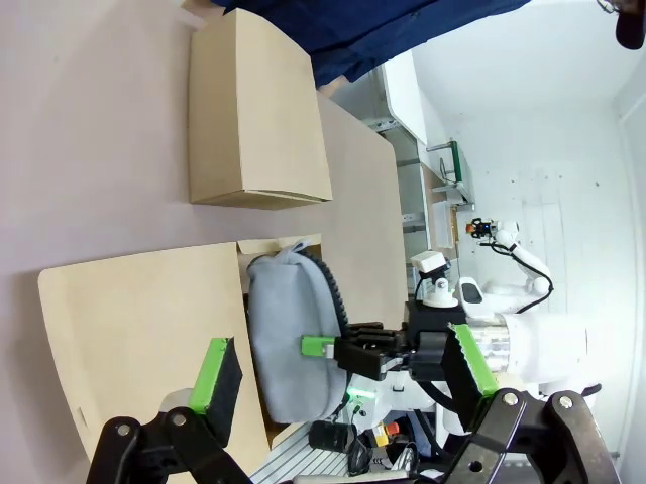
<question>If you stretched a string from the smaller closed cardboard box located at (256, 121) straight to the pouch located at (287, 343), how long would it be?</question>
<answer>about 25.5 cm</answer>
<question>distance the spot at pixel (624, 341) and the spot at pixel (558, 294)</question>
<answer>about 84.5 cm</answer>
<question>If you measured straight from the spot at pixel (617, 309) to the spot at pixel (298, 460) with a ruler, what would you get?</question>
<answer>about 323.7 cm</answer>
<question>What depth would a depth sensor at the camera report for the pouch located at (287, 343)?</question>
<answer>about 40.4 cm</answer>
